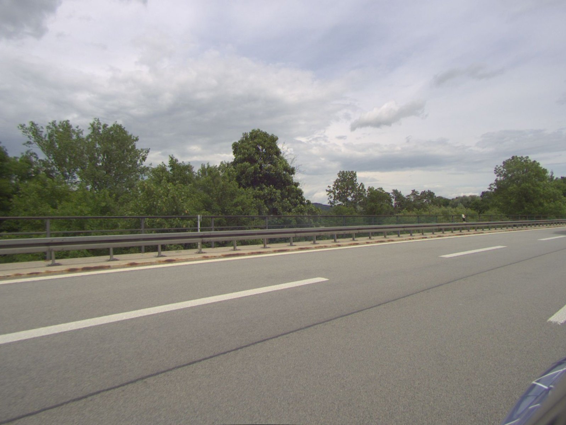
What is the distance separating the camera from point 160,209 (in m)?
19.8

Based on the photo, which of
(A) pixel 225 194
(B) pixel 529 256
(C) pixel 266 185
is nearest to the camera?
(B) pixel 529 256

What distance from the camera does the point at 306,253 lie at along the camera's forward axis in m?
11.4

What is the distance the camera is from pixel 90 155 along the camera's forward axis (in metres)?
44.8

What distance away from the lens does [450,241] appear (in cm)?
1686

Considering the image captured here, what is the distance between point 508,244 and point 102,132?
4662 centimetres

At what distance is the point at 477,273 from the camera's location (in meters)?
8.49

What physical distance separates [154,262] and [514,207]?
3660 inches

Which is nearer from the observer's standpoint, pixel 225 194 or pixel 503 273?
pixel 503 273

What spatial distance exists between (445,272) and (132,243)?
7803 millimetres

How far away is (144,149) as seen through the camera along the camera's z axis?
4773 centimetres

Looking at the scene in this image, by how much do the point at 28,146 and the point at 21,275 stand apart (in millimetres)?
49808

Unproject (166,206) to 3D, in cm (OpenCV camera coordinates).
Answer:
(-701, -34, 2060)

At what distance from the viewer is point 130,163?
46841mm

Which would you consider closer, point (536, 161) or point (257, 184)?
point (257, 184)

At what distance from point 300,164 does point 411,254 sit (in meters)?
28.6

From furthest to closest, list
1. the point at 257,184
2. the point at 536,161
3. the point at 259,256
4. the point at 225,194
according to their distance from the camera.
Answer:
1. the point at 536,161
2. the point at 257,184
3. the point at 225,194
4. the point at 259,256

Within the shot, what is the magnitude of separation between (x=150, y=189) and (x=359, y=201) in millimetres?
60061

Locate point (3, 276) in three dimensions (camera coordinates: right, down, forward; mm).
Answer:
(-5594, 1228, 6700)

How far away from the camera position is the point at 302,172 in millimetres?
40148

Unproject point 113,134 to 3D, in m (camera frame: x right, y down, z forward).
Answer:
(-22.05, -9.81, 44.26)

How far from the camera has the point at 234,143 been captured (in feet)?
103

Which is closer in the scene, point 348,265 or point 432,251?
point 348,265
